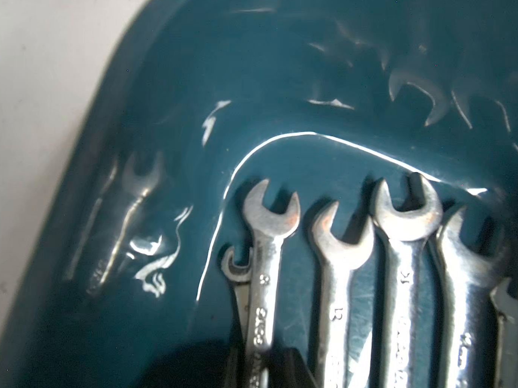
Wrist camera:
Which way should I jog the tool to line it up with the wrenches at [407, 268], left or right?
right

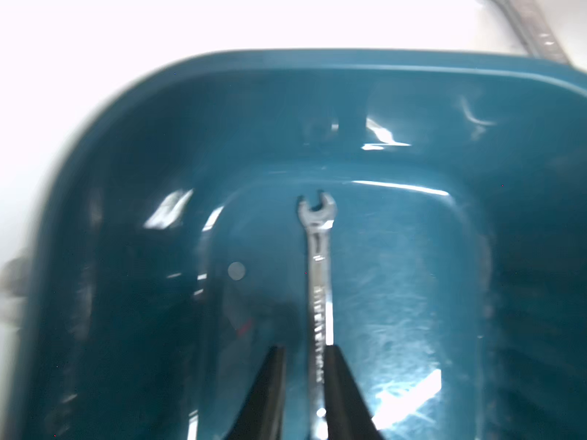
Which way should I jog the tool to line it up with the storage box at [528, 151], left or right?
right

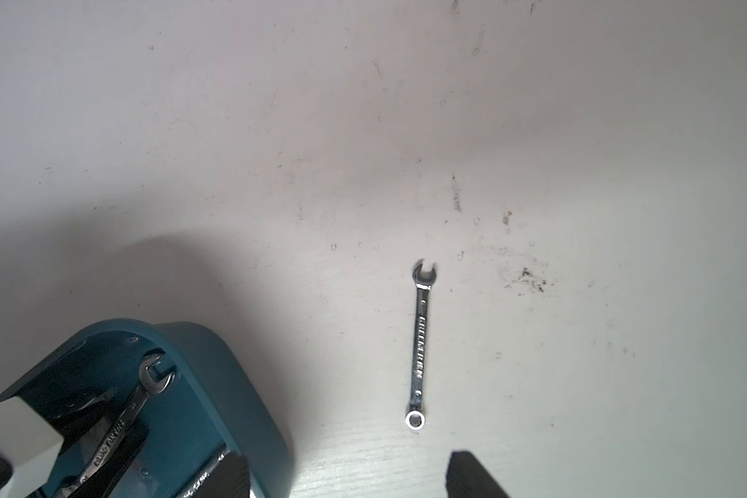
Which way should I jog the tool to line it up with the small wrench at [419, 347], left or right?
right

